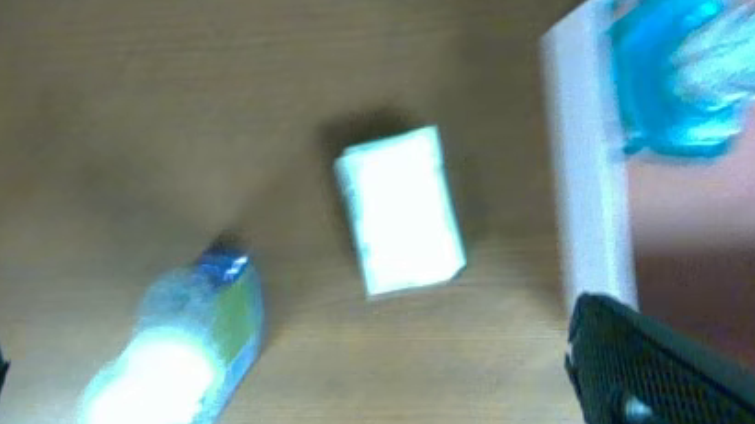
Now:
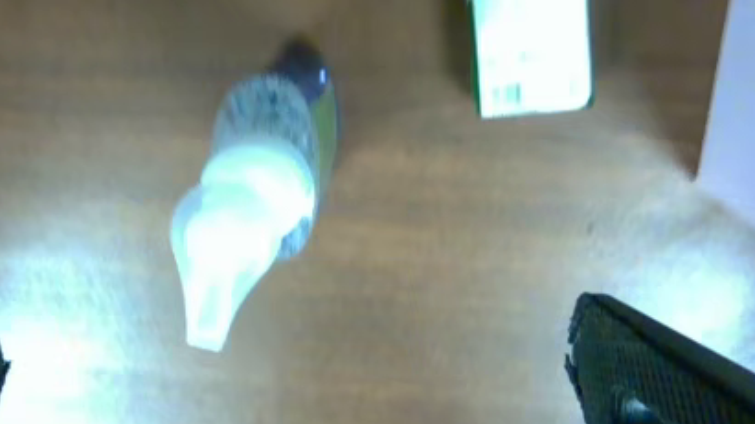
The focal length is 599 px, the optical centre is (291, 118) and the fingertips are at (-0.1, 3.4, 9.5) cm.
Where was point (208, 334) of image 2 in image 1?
out of view
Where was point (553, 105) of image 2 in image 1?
[426, 280]
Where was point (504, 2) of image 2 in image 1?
[372, 199]
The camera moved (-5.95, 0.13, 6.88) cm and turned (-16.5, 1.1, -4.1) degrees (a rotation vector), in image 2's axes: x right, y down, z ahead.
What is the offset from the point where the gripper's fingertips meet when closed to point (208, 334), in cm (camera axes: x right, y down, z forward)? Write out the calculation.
In image 1: out of view, so can't triangulate
Depth by eye ~ 19.0 cm
Right of the camera = (x - centre x) * depth / focal length = (208 - 291) * 19.0 / 599 = -2.6 cm
Down from the camera = (y - centre y) * depth / focal length = (334 - 118) * 19.0 / 599 = 6.9 cm
From the fingertips = (right, down, depth) - fingertips = (-2.6, 6.9, 19.0) - (-0.1, 3.4, 9.5) = (-2.5, 3.5, 9.5) cm
Would closing now pinch that exact spot? no
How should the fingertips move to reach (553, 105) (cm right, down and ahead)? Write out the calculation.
In image 1: (426, 280)
Lens distortion: small
Corrected for the turn = (426, 280) rotated by (16.5, -1.1, 4.1) degrees = (404, 112)
Shift in x = 404 - 553 = -149 px
Pixels from centre = 404 - 291 = 113 px
Depth = (focal length * move right - pixels from centre * move ahead) / shift = (599 * (-5.95) - 113 * 6.88) / (-149) = (-3564.05 - 777.44) / (-149) = -4341.49 / (-149) = 29.1 cm
Right of the camera = (x - centre x) * depth / focal length = (553 - 291) * 29.1 / 599 = 12.7 cm
Down from the camera = (y - centre y) * depth / focal length = (105 - 118) * 29.1 / 599 = -0.6 cm
From the fingertips = (right, down, depth) - fingertips = (12.7, -0.6, 29.1) - (-0.1, 3.4, 9.5) = (12.8, -4.0, 19.6) cm
Would closing now pinch that exact spot? no
